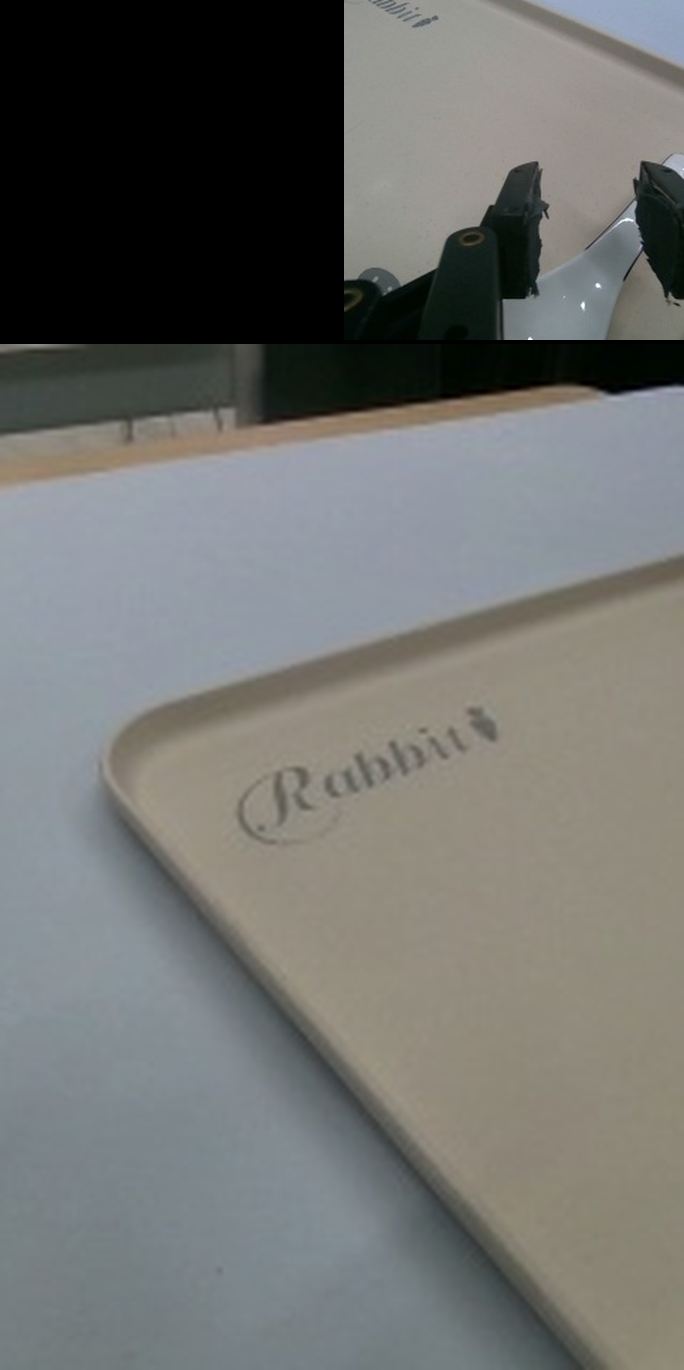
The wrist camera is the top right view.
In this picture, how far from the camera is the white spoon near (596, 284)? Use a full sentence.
The distance between the camera and the white spoon near (596, 284) comes out to 4.0in.

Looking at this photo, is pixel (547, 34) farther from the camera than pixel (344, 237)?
yep

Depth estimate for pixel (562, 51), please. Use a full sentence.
The range from the camera to pixel (562, 51) is 7.7in.

